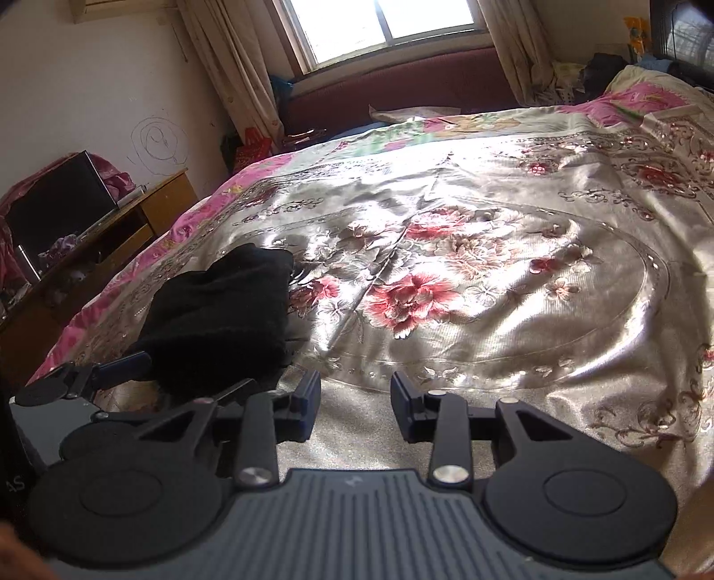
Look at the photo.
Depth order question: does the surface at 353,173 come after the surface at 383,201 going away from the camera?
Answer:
yes
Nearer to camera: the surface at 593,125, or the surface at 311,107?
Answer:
the surface at 593,125
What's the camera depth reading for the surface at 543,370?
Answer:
23.7 cm
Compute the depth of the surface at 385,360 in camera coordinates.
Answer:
30.0 cm
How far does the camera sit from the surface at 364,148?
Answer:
105.4 cm
